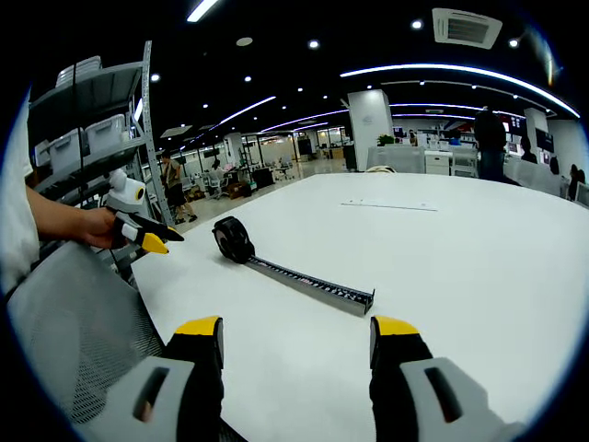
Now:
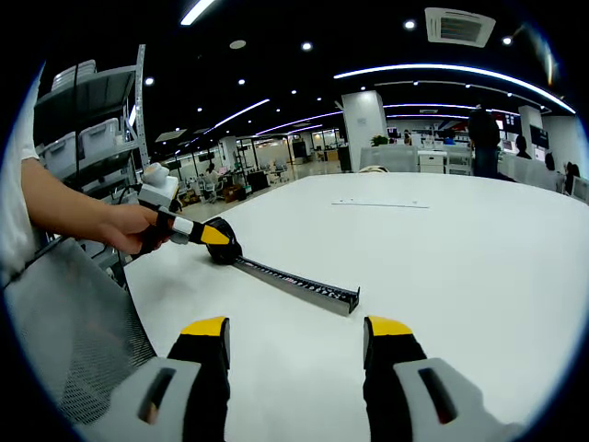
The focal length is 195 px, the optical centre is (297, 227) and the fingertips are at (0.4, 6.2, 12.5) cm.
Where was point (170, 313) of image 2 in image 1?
[182, 313]
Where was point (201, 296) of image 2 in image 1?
[213, 295]
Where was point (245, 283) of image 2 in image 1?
[259, 282]
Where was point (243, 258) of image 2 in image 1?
[256, 258]
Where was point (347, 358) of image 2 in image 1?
[356, 358]
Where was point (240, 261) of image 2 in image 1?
[253, 260]
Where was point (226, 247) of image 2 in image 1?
[239, 246]
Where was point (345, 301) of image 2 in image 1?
[361, 302]
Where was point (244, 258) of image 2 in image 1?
[257, 258]
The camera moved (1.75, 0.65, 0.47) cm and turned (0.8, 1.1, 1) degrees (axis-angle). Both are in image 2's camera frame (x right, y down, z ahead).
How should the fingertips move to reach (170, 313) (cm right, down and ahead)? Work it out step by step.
In image 1: (182, 313)
Lens distortion: too large to triangulate
Depth ≈ 23.8 cm
Right of the camera ≈ -20.0 cm
Down from the camera ≈ 13.6 cm
From the fingertips = (right, down, depth) - fingertips = (-20.0, 13.6, 23.8) - (0.4, 6.2, 12.5) = (-20.4, 7.4, 11.3) cm
Between the fingers? no
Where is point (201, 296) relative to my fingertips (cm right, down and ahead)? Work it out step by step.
In image 1: (213, 295)
Lens distortion: too large to triangulate
Depth ≈ 27.6 cm
Right of the camera ≈ -15.7 cm
Down from the camera ≈ 11.2 cm
From the fingertips = (right, down, depth) - fingertips = (-15.7, 11.2, 27.6) - (0.4, 6.2, 12.5) = (-16.1, 5.0, 15.1) cm
Between the fingers? no
